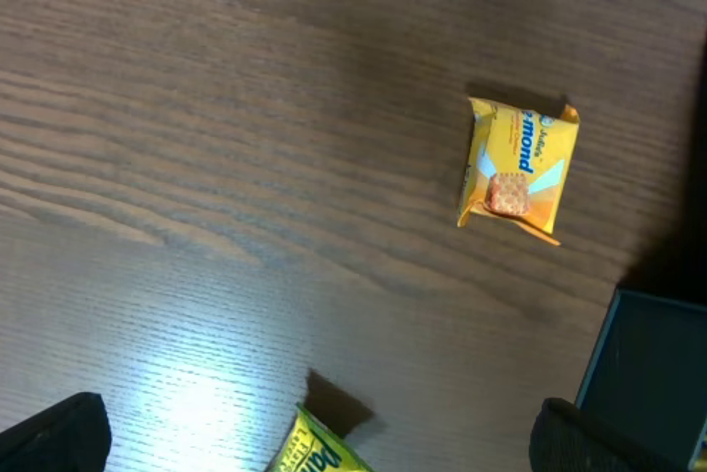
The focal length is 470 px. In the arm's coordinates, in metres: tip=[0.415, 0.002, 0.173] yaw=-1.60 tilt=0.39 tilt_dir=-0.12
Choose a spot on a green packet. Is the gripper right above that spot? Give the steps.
Green packet: pixel (315, 468)
Going straight down, the gripper lands at: (303, 294)
Offset right in the picture ≈ 0.008 m
Offset up in the picture ≈ -0.090 m
Picture right, in the arm's axes = (cos(yaw), sin(yaw)) = (cos(-1.60), sin(-1.60)) = (-0.029, -1.000)
Picture up, in the arm's axes = (-sin(yaw), cos(yaw)) = (1.000, -0.029)
Move = offset right × picture right + offset up × picture up = 0.008 × (-0.029, -1.000) + (-0.090) × (1.000, -0.029) = (-0.090, -0.005) m
Target = tip + move = (0.415, 0.002) + (-0.090, -0.005) = (0.325, -0.003) m
Distance to move = √((-0.090)² + (-0.005)²) = 0.090 m
Lined up (within 0.02 m)? 0.090 ≥ 0.02, so no
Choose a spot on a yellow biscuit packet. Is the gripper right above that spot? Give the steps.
Yellow biscuit packet: pixel (523, 141)
Going straight down, the gripper lands at: (303, 294)
Offset right in the picture ≈ 0.115 m
Offset up in the picture ≈ 0.086 m
Picture right, in the arm's axes = (cos(yaw), sin(yaw)) = (cos(-1.60), sin(-1.60)) = (-0.029, -1.000)
Picture up, in the arm's axes = (-sin(yaw), cos(yaw)) = (1.000, -0.029)
Move = offset right × picture right + offset up × picture up = 0.115 × (-0.029, -1.000) + 0.086 × (1.000, -0.029) = (0.083, -0.117) m
Target = tip + move = (0.415, 0.002) + (0.083, -0.117) = (0.498, -0.115) m
Distance to move = √(0.083² + (-0.117)²) = 0.143 m
Lined up (within 0.02 m)? 0.143 ≥ 0.02, so no
